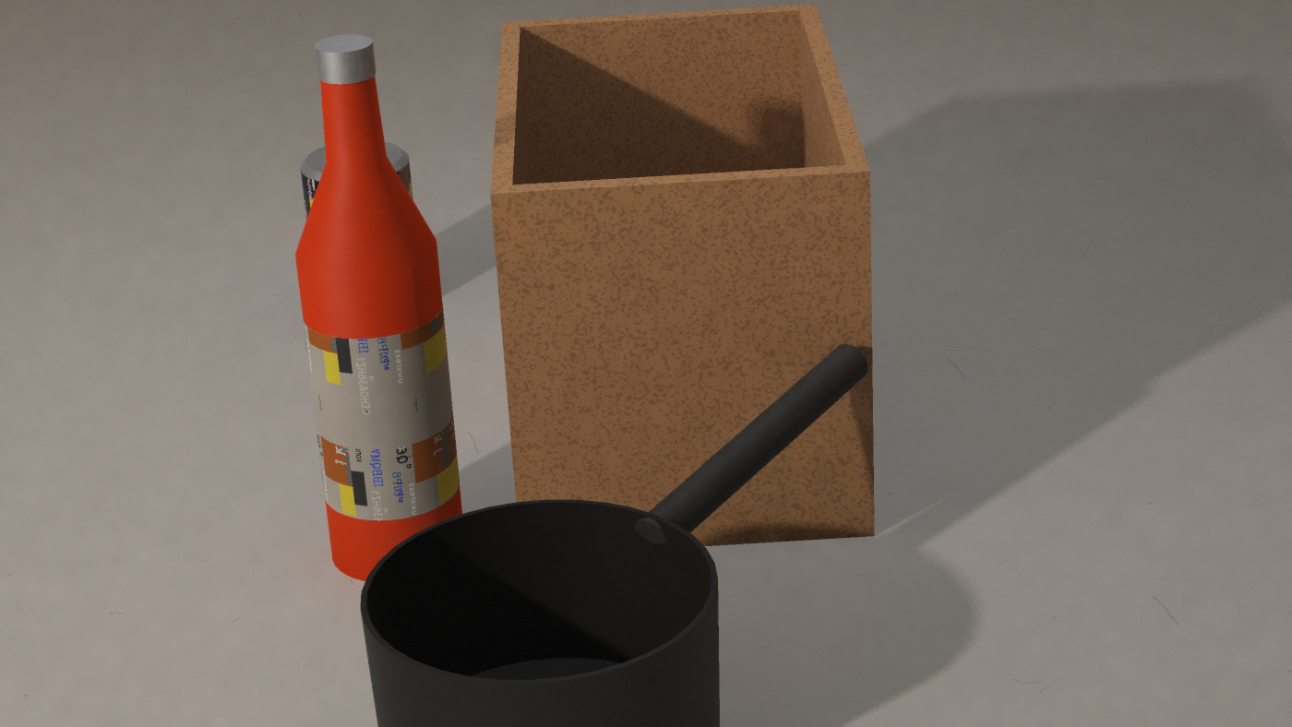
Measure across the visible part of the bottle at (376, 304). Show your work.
Actual size ≈ 7.4 cm
Opposite edges: (303, 313), (441, 297)
Size in pixels = √((441 − 303)² + (313 − 297)²) = 139 px
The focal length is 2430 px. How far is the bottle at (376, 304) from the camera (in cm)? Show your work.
Distance from the camera = focal length × actual size ÷ size in pixels = 2430 × 7.4 ÷ 139 = 129.4 cm
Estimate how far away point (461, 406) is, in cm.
154.8
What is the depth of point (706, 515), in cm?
122.7
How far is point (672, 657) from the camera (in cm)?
110.4
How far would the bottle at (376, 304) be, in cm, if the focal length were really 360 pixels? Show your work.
Distance from the camera = focal length × actual size ÷ size in pixels = 360 × 7.4 ÷ 139 = 19.2 cm
